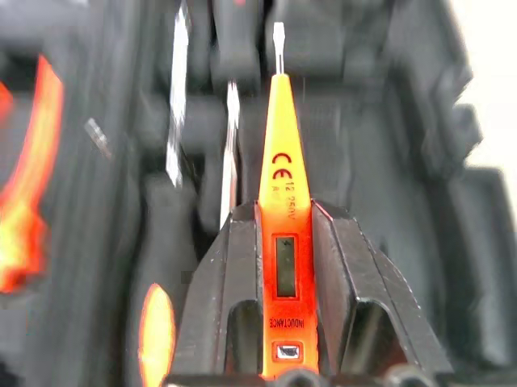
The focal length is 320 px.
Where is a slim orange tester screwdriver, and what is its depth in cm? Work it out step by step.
Location: (279, 145)
Opposite edges: (257, 200), (310, 198)
Apparent size = √((310 − 257)² + (200 − 198)²) = 53 px
Real size ≈ 1.5 cm
Depth = focal length × real size ÷ apparent size = 320 × 1.5 ÷ 53 = 9.1 cm
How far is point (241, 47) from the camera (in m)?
0.133
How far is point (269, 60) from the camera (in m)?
0.135
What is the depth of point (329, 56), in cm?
13.6
